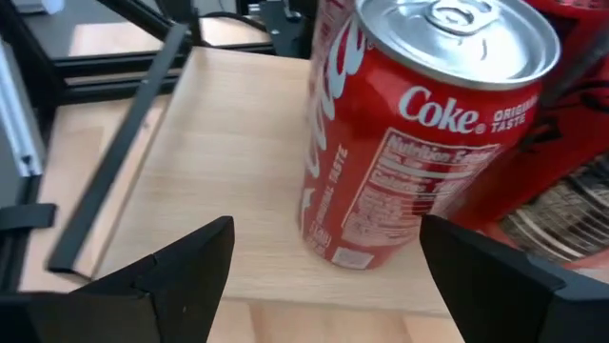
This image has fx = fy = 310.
Which side of the thin dark bar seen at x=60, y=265 would you tap to send it toward the middle of the picture, left or right? Answer in JSON. -> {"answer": "left"}
Suppose a hand presses on the camera-view left side of the thin dark bar and shoves it sideways; will the thin dark bar go toward the gripper or away from the gripper? Answer in JSON. -> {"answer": "toward the gripper"}
